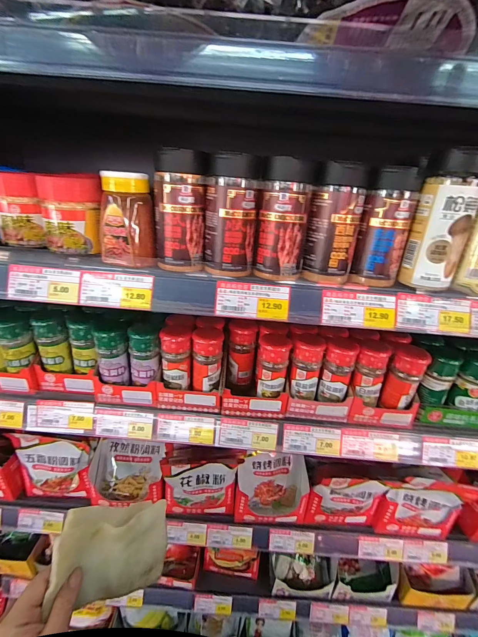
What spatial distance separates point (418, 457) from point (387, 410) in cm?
8.0

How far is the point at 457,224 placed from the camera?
306 millimetres

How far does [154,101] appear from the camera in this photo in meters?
0.59

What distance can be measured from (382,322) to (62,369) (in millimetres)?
423

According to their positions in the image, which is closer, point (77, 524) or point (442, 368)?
point (77, 524)

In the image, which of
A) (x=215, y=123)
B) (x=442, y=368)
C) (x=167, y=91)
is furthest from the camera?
(x=215, y=123)

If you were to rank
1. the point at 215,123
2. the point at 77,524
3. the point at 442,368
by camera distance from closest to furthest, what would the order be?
the point at 77,524 → the point at 442,368 → the point at 215,123

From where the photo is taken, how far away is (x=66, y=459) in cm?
51.1

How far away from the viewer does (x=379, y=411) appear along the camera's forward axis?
42.1 cm

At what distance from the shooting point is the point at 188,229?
0.32 metres

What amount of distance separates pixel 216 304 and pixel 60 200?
20.7 cm

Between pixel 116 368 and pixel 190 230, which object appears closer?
pixel 190 230

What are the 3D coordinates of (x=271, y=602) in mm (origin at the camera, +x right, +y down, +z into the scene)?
(71, 613, 660)

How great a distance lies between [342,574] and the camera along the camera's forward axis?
2.243 ft

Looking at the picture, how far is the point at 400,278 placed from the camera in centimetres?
34.8

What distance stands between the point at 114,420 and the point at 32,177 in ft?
1.03

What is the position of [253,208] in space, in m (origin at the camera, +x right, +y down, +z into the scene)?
(0.015, -0.113, 0.315)

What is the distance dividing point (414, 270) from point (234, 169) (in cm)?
21.7

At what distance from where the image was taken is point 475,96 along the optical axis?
283mm

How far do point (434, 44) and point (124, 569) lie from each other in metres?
0.61

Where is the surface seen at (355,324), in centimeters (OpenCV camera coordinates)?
(12.4, 0.6, 32.8)

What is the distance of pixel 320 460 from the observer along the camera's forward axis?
562mm

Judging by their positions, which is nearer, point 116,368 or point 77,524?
point 77,524
